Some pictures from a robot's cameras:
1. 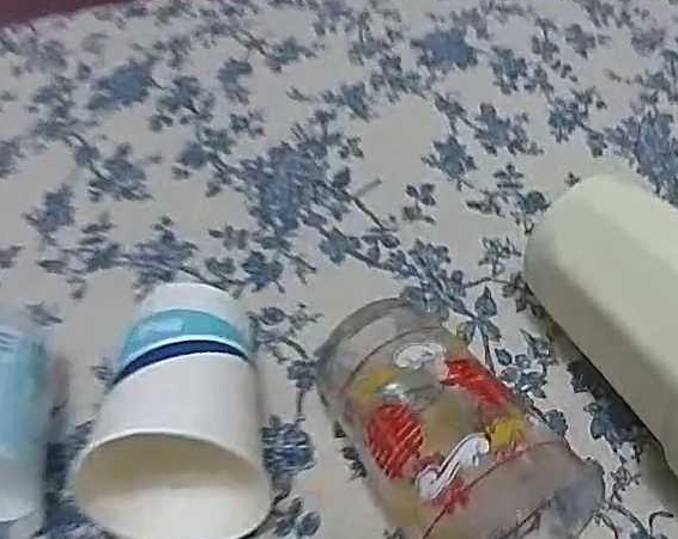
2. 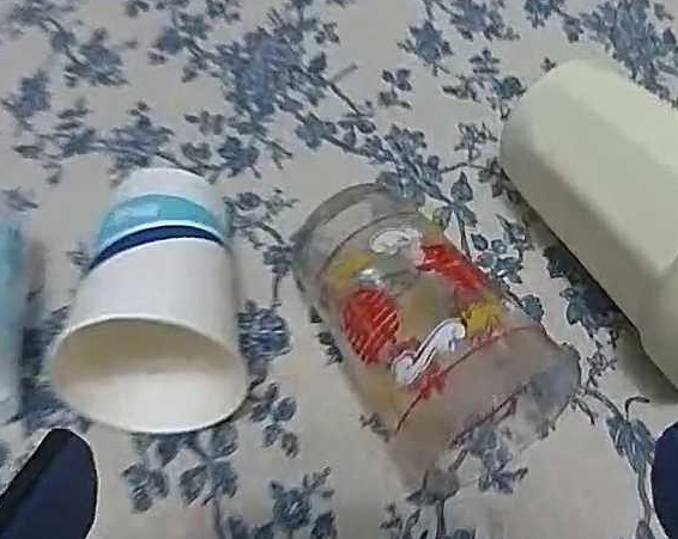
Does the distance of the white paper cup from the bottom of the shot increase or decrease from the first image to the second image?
Increase
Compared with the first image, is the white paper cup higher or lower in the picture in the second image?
Higher
